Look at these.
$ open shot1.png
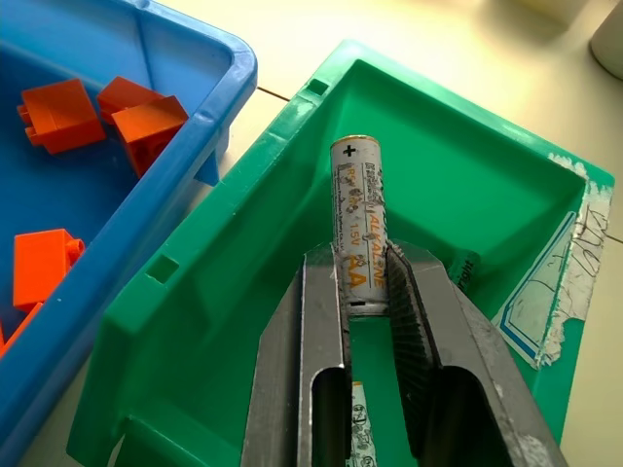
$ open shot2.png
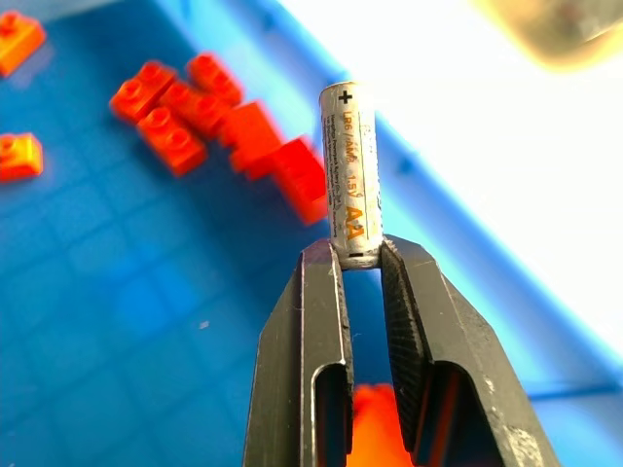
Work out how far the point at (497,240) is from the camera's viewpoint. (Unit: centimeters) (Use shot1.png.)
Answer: 20.3
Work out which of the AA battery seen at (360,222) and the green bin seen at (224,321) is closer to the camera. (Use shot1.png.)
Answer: AA battery
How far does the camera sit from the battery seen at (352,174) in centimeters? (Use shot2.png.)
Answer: 9.5
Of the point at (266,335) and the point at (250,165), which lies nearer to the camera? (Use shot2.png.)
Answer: point at (266,335)
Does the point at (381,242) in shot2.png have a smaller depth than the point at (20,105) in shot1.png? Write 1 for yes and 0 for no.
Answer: 1
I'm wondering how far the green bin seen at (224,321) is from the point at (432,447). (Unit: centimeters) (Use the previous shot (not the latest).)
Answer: 13.1
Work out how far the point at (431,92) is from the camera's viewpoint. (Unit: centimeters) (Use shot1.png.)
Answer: 16.7
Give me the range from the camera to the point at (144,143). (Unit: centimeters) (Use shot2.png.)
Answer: 18.7
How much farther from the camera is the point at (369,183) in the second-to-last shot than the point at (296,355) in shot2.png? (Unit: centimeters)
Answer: 4.8
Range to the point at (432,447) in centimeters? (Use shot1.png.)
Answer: 6.3
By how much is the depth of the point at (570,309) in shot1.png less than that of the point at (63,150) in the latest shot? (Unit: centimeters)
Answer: 5.1
